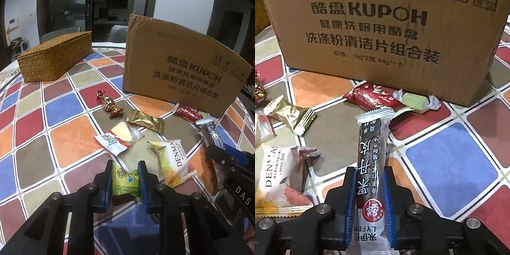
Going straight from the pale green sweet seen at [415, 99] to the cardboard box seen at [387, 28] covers 7.2 cm.
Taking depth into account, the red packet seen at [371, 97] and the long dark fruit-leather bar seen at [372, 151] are 6.7 cm apart.
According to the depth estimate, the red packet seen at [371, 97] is 17.1 cm from the camera.
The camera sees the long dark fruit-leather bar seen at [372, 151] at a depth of 11.9 cm.
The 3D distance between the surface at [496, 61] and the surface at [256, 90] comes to 33.5 cm.
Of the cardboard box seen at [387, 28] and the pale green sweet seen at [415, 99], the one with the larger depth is the pale green sweet.
